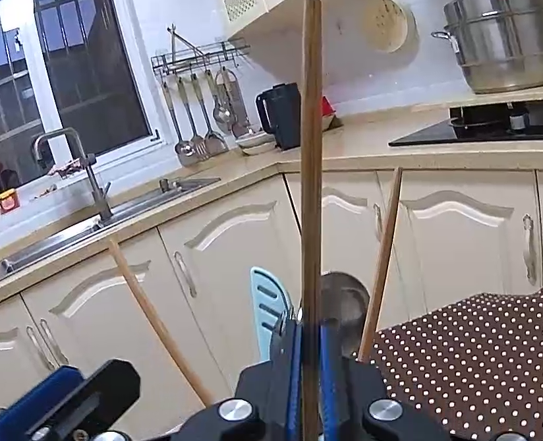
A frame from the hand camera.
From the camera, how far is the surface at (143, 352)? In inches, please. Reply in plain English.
In this image, the depth of the surface at (143, 352) is roughly 41.7 in.
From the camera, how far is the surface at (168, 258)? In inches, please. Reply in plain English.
In this image, the depth of the surface at (168, 258) is roughly 42.8 in.
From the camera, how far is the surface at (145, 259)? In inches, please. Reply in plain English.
In this image, the depth of the surface at (145, 259) is roughly 41.5 in.
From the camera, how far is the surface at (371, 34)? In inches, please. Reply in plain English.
In this image, the depth of the surface at (371, 34) is roughly 54.9 in.
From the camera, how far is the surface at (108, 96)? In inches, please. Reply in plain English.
In this image, the depth of the surface at (108, 96) is roughly 61.3 in.
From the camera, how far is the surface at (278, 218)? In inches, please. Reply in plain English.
In this image, the depth of the surface at (278, 218) is roughly 49.5 in.
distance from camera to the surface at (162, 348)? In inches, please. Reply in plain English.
In camera coordinates, the surface at (162, 348) has a depth of 42.9 in.
